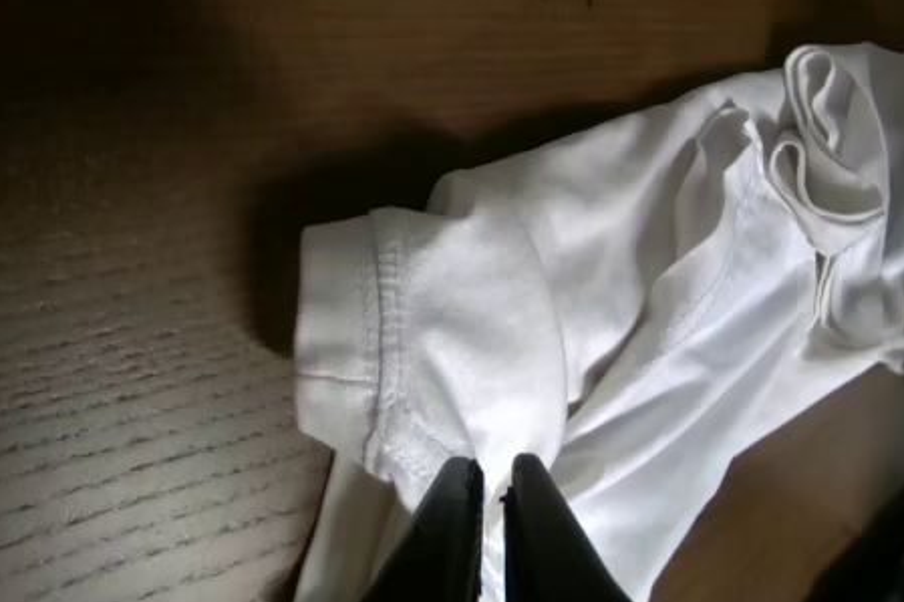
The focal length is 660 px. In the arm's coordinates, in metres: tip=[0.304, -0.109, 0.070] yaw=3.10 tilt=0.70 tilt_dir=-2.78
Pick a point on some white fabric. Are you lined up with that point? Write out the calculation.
White fabric: at (651, 278)
Where the gripper would land if lowered vertically: (335, 388)
Error right in the picture ≈ 0.105 m
Error up in the picture ≈ 0.006 m
Picture right, in the arm's axes = (cos(yaw), sin(yaw)) = (cos(3.10), sin(3.10)) = (-0.999, 0.042)
Picture up, in the arm's axes = (-sin(yaw), cos(yaw)) = (-0.042, -0.999)
Move = error right × picture right + error up × picture up = 0.105 × (-0.999, 0.042) + 0.006 × (-0.042, -0.999) = (-0.105, -0.002) m
New position = tip + move = (0.304, -0.109) + (-0.105, -0.002) = (0.199, -0.111) m
Length of the move = √((-0.105)² + (-0.002)²) = 0.105 m
Lined up (within 0.02 m)? 0.105 ≥ 0.02, so no
